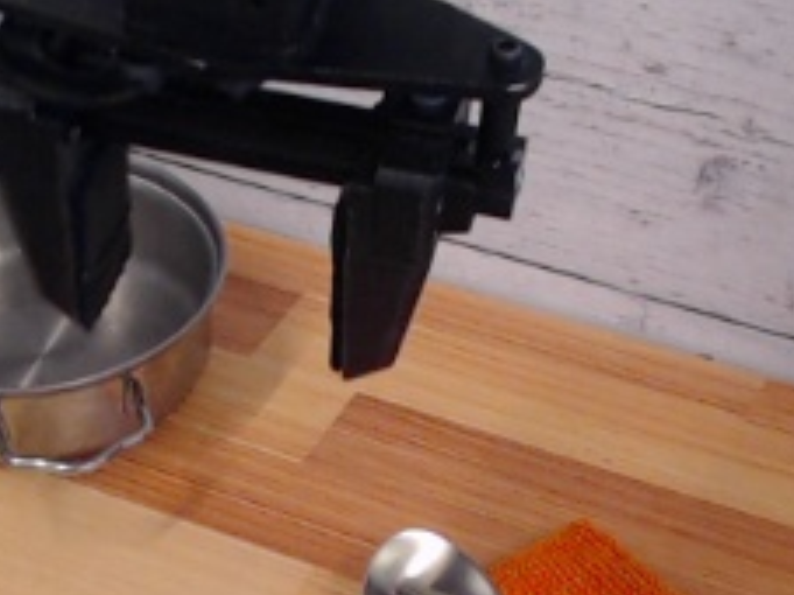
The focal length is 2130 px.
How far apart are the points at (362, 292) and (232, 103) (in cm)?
3.8
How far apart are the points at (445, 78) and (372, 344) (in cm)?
5.6
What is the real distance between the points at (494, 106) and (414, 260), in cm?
2.9
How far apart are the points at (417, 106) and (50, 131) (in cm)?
6.1
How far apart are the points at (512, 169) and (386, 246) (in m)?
0.024
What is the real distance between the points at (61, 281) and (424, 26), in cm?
8.2
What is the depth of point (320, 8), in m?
0.341
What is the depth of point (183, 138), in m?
0.358
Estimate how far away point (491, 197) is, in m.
0.352
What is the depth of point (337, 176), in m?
0.356
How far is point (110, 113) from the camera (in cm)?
35.8
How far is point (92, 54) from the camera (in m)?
0.362
